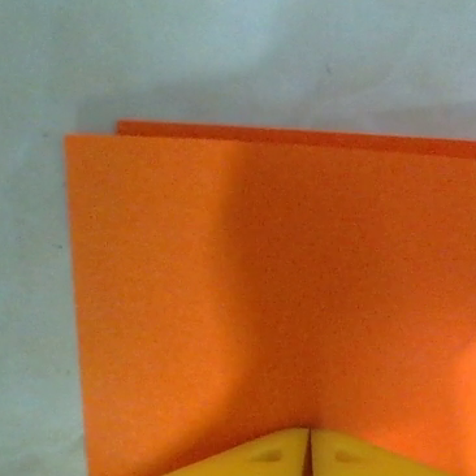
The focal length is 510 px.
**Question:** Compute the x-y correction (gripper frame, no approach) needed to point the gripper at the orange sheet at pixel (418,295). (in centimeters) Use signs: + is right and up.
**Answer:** (+1.9, +2.9)

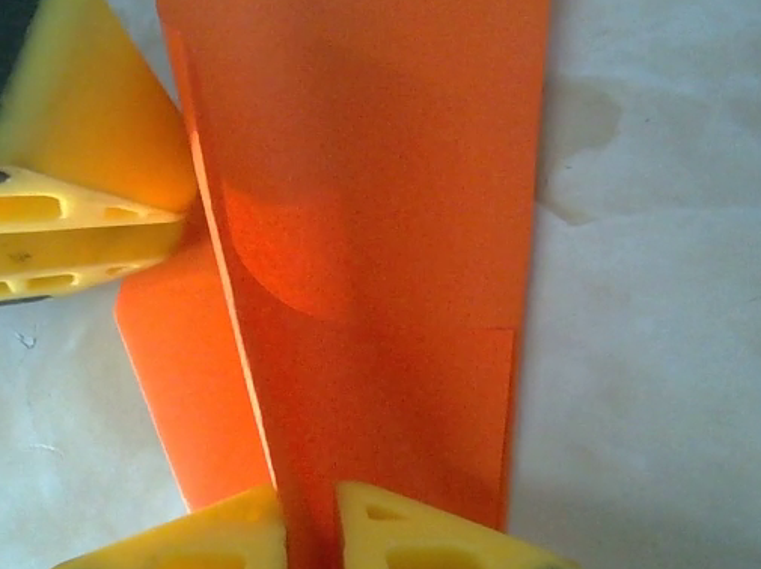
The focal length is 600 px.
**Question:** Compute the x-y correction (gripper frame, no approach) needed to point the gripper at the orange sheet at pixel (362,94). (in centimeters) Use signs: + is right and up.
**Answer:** (+1.0, +5.4)

